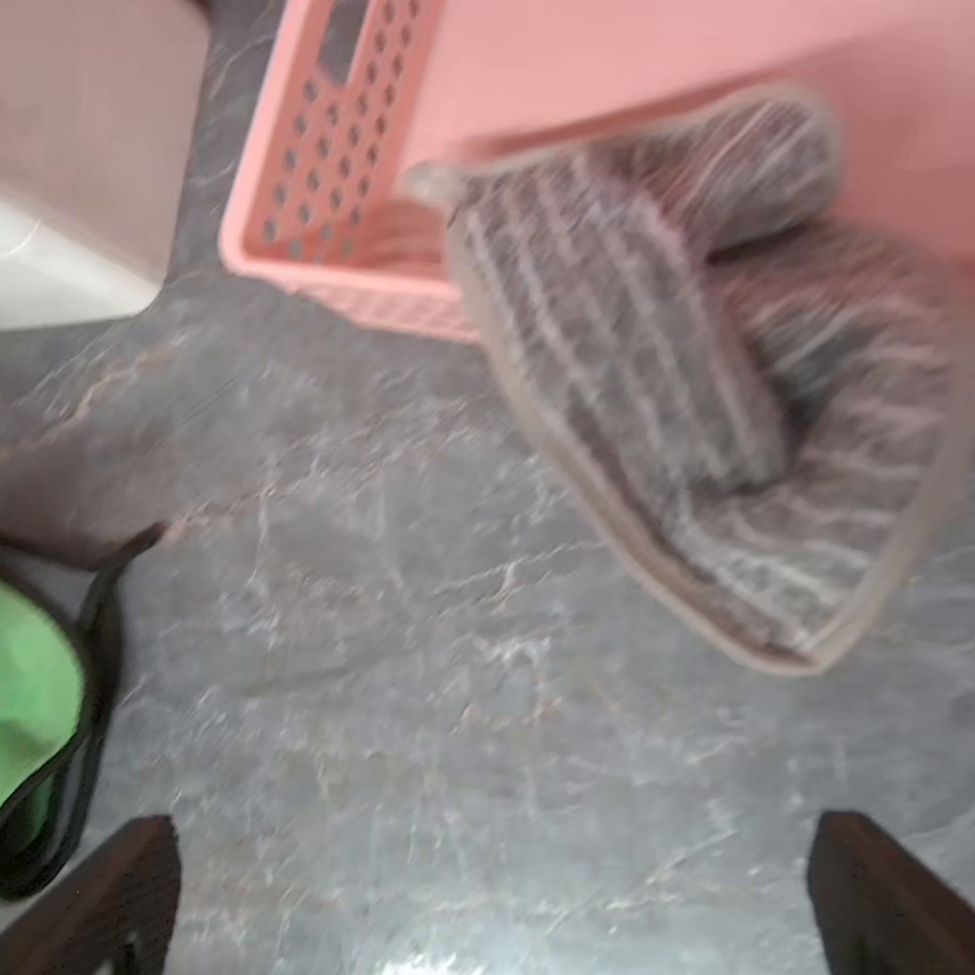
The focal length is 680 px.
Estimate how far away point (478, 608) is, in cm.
29.6
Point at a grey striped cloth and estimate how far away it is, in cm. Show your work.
Position in the image: (710, 367)
Endpoints: (560, 466), (871, 227)
Size in the image = sqrt((871 - 560)^2 + (466 - 227)^2) = 392 px
True size: about 11.1 cm
Depth = focal length * true size / size in the image = 680 * 11.1 / 392 = 19.3 cm
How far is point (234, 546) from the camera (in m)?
0.357
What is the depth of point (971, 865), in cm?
21.4
